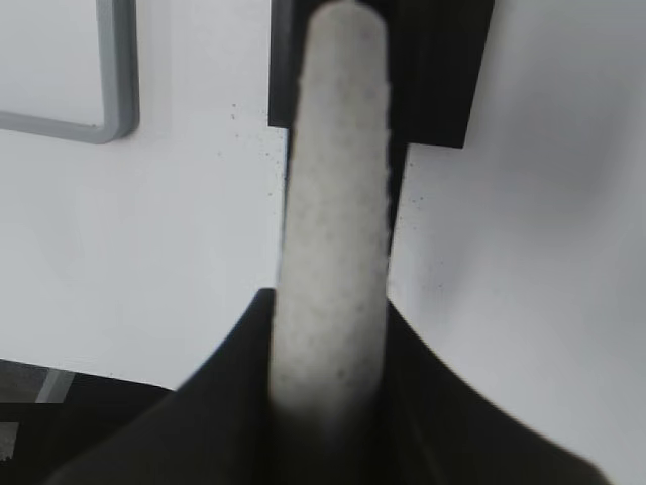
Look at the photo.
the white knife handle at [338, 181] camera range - 59 millimetres
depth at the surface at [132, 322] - 261 millimetres
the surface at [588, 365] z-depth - 236 millimetres
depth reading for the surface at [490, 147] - 196 millimetres
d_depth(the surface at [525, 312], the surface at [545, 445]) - 166 millimetres
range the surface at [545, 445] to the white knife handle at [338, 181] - 42 millimetres
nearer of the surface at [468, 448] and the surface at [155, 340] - The surface at [468, 448]
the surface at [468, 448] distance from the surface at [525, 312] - 183 millimetres
